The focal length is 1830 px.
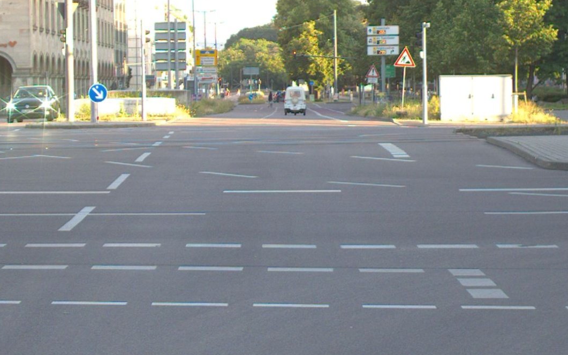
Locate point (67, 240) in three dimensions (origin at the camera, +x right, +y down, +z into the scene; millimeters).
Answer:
(-1995, 576, 16930)

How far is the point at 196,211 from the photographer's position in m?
20.0

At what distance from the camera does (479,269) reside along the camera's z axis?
48.9 feet

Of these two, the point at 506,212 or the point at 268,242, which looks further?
the point at 506,212

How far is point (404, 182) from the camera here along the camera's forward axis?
24459mm

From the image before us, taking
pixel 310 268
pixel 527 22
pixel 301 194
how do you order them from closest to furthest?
pixel 310 268
pixel 301 194
pixel 527 22

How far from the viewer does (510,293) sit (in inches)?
521

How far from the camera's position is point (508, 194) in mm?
22313

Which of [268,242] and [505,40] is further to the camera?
[505,40]

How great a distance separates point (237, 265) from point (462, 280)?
2022 millimetres

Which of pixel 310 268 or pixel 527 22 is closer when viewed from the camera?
pixel 310 268

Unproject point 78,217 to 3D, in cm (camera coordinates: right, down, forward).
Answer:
(-215, 42, 1924)

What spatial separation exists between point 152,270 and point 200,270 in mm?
387

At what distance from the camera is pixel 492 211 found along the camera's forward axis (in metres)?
20.1

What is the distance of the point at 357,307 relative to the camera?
12322 millimetres

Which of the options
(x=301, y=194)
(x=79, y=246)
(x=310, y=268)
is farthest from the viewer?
(x=301, y=194)

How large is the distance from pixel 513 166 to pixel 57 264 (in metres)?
13.2

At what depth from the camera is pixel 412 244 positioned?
16710 millimetres

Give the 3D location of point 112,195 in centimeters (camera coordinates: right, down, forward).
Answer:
(-211, 22, 2256)

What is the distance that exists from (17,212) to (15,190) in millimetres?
3484

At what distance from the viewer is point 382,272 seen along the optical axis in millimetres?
14614

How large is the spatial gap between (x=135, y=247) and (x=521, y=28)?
57.6 meters

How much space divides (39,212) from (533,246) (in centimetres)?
595
